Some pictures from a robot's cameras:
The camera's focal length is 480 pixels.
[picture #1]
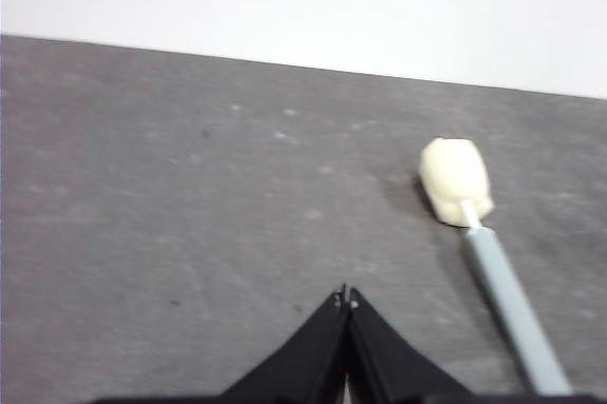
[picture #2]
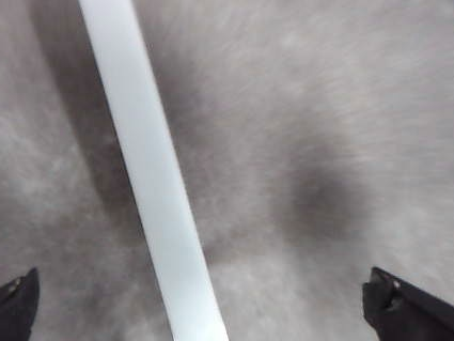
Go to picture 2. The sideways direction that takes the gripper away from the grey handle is right.
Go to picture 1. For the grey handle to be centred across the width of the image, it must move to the left.
